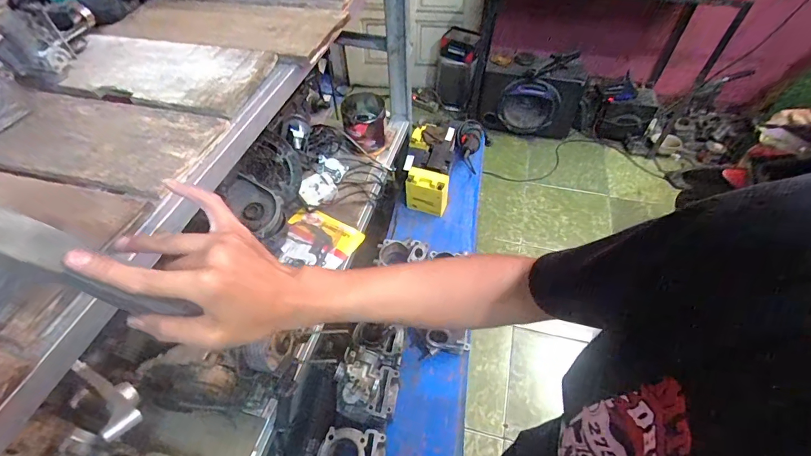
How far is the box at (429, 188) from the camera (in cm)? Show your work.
Endpoints: (404, 185), (448, 196)
Real size ≈ 13.6 cm
Apparent size = √((448 − 404)² + (196 − 185)²) = 45 px
Focal length ≈ 400 px
Depth = focal length × real size / apparent size = 400 × 13.6 / 45 = 120.9 cm
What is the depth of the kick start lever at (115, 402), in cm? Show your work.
Endpoints: (77, 359), (110, 442)
Real size ≈ 15.1 cm
Apparent size = √((110 − 77)² + (442 − 359)²) = 89 px
Depth = focal length × real size / apparent size = 400 × 15.1 / 89 = 67.9 cm
